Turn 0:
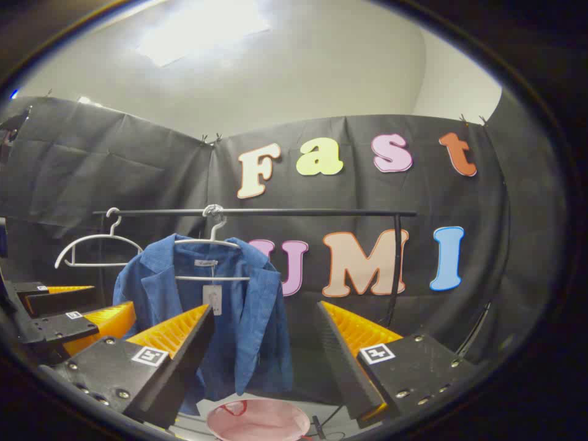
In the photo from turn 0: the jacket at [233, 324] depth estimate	44.8 cm
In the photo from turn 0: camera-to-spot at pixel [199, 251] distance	41.9 cm
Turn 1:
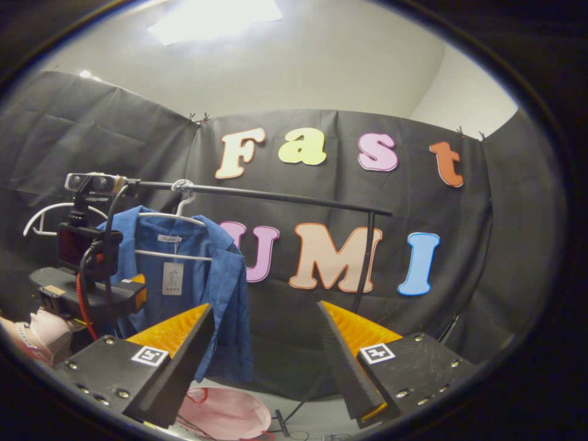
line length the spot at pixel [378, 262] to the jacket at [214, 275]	64.4 cm
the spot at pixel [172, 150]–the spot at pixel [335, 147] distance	92.5 cm
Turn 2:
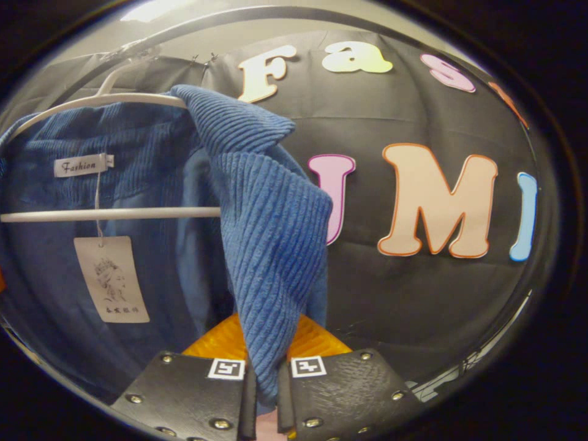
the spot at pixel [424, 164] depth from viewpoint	38.7 cm
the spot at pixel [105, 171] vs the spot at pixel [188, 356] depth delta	3.0 cm
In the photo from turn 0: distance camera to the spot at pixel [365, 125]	90.7 cm
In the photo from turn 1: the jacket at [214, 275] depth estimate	40.4 cm
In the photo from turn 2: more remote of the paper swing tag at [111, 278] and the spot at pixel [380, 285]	the spot at pixel [380, 285]
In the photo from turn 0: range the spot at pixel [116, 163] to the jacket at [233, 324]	102.5 cm
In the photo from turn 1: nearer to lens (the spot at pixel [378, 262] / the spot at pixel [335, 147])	the spot at pixel [378, 262]
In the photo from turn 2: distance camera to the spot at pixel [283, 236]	9.2 cm
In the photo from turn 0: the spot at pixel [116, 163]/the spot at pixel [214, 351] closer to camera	the spot at pixel [214, 351]
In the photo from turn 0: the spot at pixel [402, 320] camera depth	65.5 cm
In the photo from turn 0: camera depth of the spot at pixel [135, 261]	29.1 cm
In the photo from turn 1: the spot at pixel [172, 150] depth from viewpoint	93.9 cm
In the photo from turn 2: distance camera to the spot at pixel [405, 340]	43.3 cm
